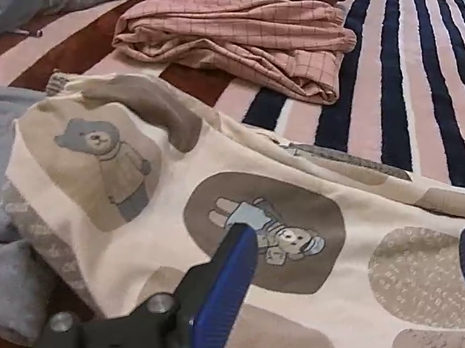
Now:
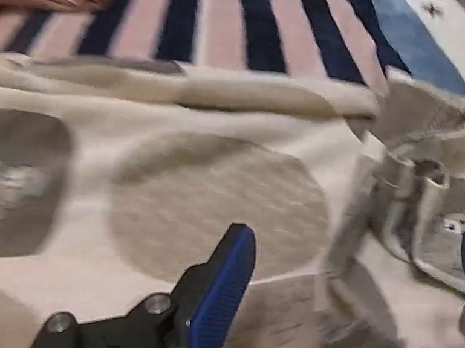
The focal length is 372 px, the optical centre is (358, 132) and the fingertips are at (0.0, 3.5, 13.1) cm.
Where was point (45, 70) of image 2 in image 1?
[314, 159]
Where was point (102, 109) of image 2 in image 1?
[367, 201]
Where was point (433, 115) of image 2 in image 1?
out of view
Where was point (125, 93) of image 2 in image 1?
[380, 192]
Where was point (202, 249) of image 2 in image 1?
[433, 308]
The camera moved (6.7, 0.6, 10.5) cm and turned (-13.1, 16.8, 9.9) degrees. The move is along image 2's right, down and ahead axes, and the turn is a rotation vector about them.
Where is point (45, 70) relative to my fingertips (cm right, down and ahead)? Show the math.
Match in image 1: (314, 159)
Lens distortion: too large to triangulate
Depth by eye ≈ 15.6 cm
Right of the camera ≈ -18.2 cm
Down from the camera ≈ -3.5 cm
Offset = (right, down, depth) - fingertips = (-18.2, -3.5, 15.6) - (0.0, 3.5, 13.1) = (-18.2, -7.0, 2.5) cm
Between the fingers? no
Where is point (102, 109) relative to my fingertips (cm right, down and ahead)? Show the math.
Match in image 1: (367, 201)
Lens distortion: too large to triangulate
Depth by eye ≈ 16.7 cm
Right of the camera ≈ -13.9 cm
Down from the camera ≈ -1.2 cm
Offset = (right, down, depth) - fingertips = (-13.9, -1.2, 16.7) - (0.0, 3.5, 13.1) = (-13.9, -4.7, 3.6) cm
Between the fingers? no
